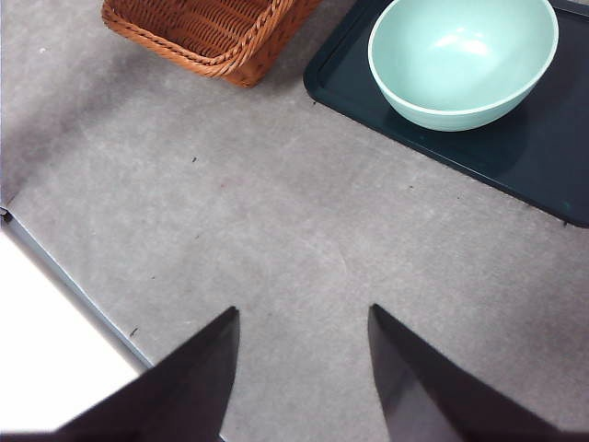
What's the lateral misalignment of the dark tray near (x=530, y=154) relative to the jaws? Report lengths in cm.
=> right by 16.2
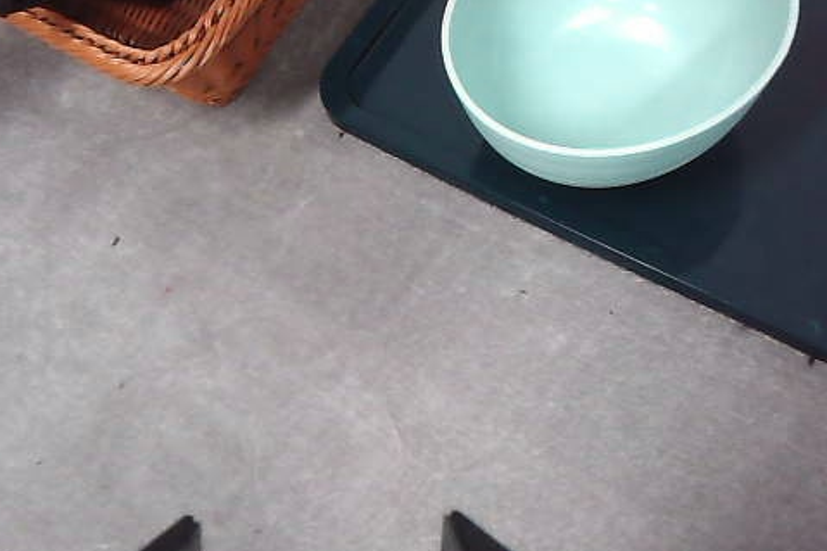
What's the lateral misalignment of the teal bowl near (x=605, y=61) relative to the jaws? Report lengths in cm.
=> right by 12.3
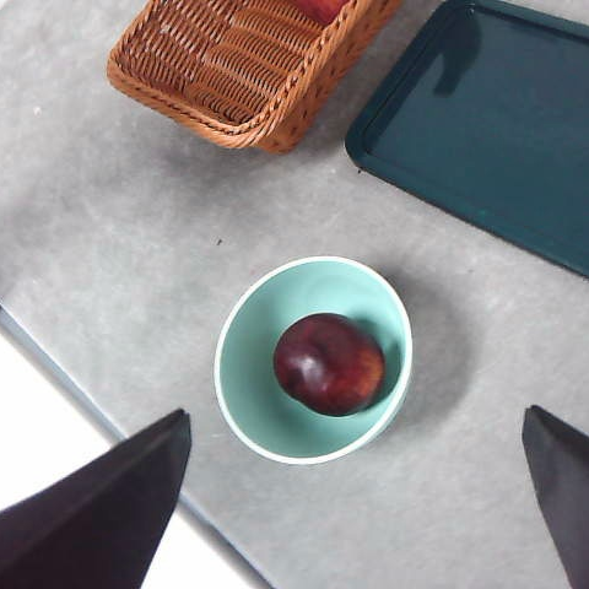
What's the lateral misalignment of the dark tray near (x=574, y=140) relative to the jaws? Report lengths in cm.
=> right by 14.1
